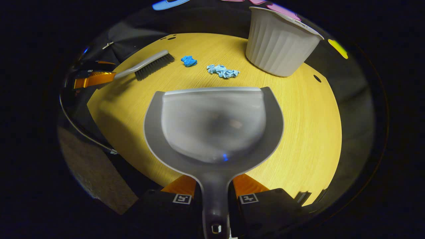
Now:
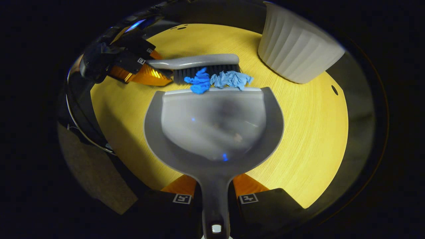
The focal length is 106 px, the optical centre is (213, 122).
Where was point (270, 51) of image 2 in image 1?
[256, 52]
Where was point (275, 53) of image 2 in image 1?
[261, 53]
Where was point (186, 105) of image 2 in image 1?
moved
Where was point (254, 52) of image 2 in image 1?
[243, 55]
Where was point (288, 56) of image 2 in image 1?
[272, 56]
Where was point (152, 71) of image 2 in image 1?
moved
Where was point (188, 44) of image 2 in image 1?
[183, 53]
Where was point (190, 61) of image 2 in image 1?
moved
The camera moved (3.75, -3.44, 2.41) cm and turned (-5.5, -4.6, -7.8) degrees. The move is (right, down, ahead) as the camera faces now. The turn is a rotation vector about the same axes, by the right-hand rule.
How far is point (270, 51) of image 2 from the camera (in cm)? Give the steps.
Match in image 1: (256, 52)
Lens distortion: too large to triangulate
Depth by eye ≈ 15.8 cm
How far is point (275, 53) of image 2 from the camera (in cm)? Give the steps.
Match in image 1: (261, 53)
Lens distortion: too large to triangulate
Depth by eye ≈ 15.0 cm
